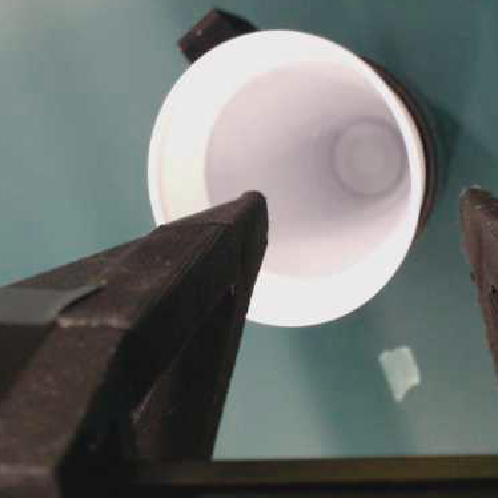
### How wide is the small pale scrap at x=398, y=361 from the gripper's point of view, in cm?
Somewhere near 1.3cm.

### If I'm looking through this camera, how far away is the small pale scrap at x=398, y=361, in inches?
That's 12.8in.

